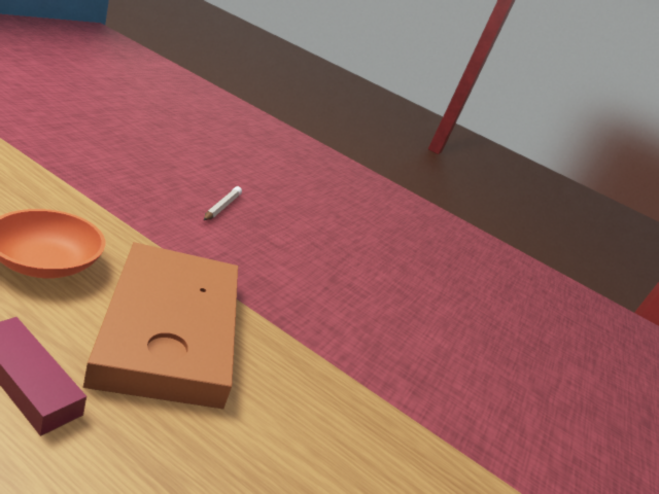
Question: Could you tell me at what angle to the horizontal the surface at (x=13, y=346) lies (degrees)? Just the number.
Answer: 0

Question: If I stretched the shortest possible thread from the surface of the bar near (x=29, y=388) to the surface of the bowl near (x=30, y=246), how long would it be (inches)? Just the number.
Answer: 2

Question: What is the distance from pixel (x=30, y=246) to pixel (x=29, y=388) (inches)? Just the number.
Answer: 6

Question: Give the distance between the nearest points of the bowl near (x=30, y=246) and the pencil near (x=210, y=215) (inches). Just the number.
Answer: 5

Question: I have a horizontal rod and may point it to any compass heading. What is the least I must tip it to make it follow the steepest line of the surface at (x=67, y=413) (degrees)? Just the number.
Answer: 90

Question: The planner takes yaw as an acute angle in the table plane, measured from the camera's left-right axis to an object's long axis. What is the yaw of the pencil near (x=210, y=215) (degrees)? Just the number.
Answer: 77

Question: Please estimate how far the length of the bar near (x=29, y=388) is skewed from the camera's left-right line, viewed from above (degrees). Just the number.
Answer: 37

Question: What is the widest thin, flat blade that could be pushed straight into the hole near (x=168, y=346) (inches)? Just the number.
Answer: 1

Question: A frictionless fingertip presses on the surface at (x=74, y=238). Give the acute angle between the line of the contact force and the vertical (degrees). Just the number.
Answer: 45

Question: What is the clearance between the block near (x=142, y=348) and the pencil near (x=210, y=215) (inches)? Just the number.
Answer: 4

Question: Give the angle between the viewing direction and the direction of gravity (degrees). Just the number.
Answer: 63

